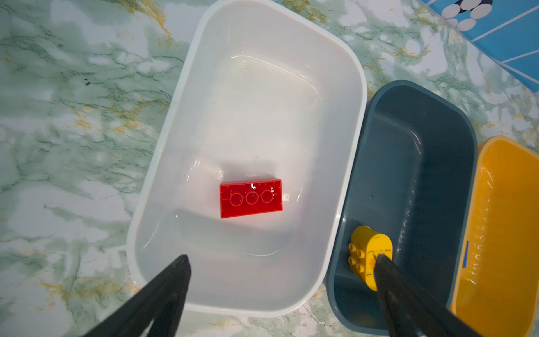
> How far does the camera sit from the yellow-orange container located at [495, 297]?
A. 11 inches
B. 8 inches
C. 5 inches
D. 17 inches
A
> What is the distance between the camera and the red lego brick located at [253, 197]?
A. 14 inches
B. 26 inches
C. 8 inches
D. 4 inches
C
> Distance of the red lego brick located at [253, 197] relative to the dark teal container located at [410, 185]?
A. 6 inches
B. 9 inches
C. 15 inches
D. 4 inches
B
> Let me know whether the red lego brick located at [253, 197] exceeds 0.6 inches in width.
A. No
B. Yes
B
> depth from camera for the dark teal container located at [410, 185]
A. 24 inches
B. 11 inches
B
